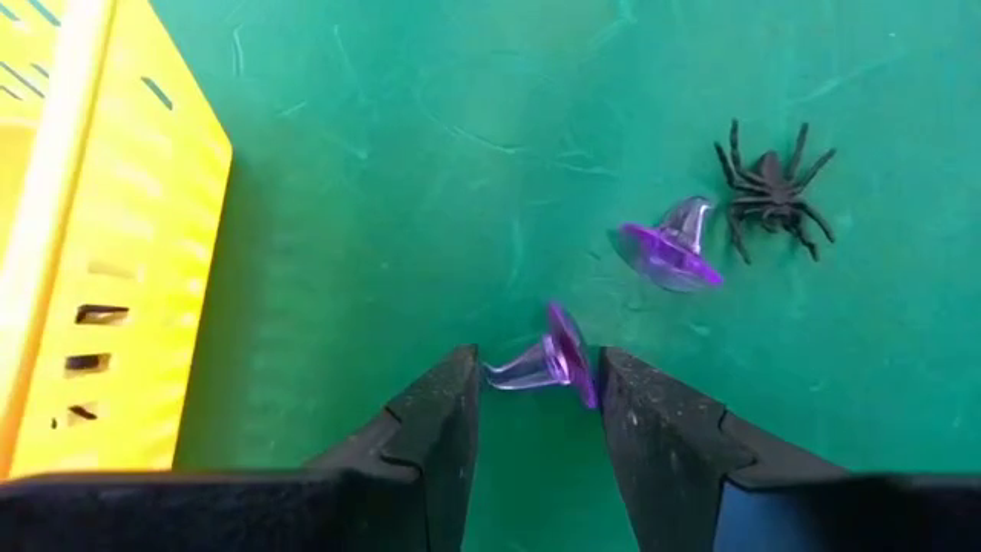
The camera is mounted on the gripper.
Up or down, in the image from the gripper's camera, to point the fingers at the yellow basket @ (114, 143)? Up.
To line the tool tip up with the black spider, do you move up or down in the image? Up.
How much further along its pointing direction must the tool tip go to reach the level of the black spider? 1.9cm.
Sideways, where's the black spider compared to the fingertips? Right 5.4cm.
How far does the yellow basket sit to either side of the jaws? Left 6.2cm.
